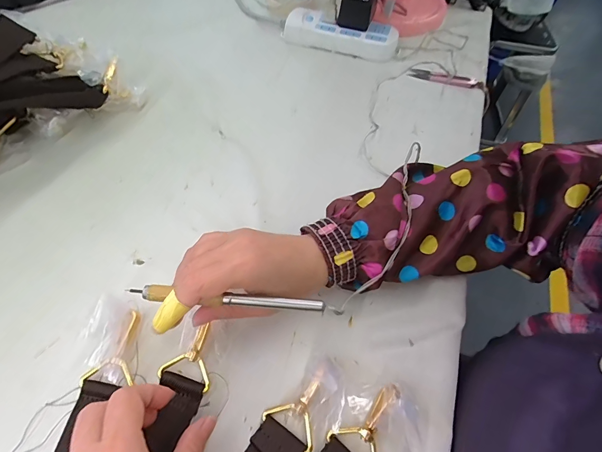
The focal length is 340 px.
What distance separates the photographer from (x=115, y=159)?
402 mm

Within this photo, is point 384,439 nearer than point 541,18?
Yes

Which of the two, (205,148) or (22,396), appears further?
(205,148)

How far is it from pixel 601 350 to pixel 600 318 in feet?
0.096

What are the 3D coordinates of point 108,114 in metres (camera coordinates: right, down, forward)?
(-0.246, -0.142, 0.431)

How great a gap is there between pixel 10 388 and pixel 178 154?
10.66 inches

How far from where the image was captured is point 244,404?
264mm

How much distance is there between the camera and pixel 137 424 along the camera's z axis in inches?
7.76

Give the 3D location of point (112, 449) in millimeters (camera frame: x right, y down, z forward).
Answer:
(-101, 120, 181)

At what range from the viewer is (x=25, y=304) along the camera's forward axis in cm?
30.1

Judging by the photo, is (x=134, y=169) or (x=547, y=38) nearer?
(x=134, y=169)

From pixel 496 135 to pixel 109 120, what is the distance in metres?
1.688

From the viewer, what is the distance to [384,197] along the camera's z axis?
0.280m

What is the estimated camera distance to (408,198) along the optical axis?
303 mm

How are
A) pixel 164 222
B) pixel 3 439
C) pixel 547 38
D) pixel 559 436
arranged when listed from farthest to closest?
pixel 547 38, pixel 164 222, pixel 3 439, pixel 559 436

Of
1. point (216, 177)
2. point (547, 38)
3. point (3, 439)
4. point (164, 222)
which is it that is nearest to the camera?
point (3, 439)

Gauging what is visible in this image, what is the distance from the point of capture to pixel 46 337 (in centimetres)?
28.6

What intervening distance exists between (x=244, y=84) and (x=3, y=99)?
0.959 ft

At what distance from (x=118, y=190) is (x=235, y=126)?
0.163m

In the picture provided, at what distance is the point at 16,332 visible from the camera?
28.7 centimetres

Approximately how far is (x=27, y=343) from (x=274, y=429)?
0.218m

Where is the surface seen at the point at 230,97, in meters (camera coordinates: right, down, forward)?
(-0.101, -0.184, 0.484)

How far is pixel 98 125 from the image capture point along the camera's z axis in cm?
42.5
